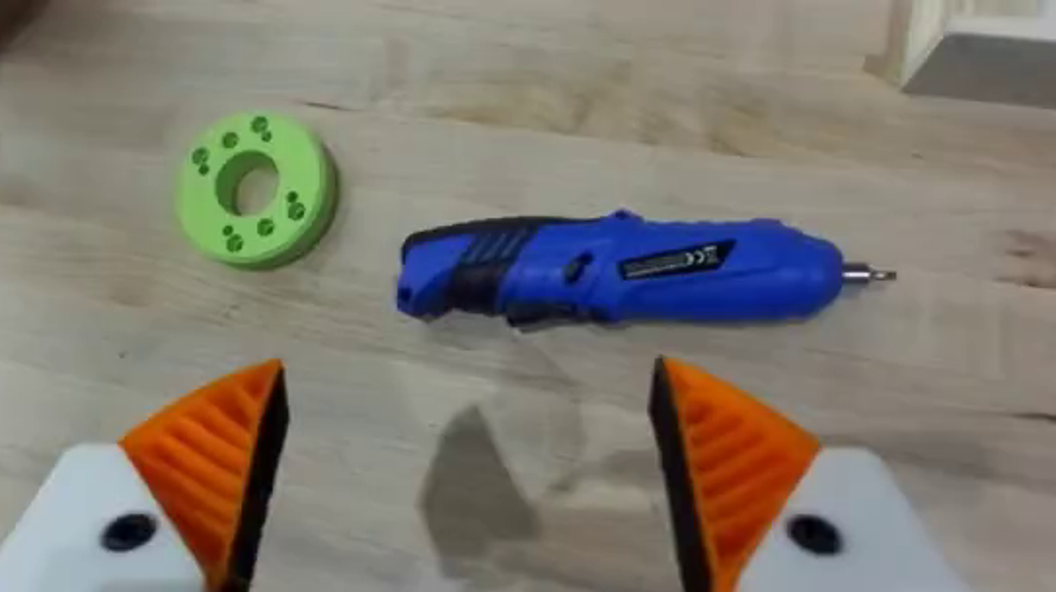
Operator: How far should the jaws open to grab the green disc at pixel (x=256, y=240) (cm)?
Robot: 9.0 cm
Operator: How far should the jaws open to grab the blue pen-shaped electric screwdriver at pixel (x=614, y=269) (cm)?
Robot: 4.6 cm
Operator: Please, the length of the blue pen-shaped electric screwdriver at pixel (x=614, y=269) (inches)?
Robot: 8.5 in
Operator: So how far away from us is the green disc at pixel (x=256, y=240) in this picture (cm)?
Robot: 38.3 cm
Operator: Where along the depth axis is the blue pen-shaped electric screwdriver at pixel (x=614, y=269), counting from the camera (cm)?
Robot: 32.1 cm
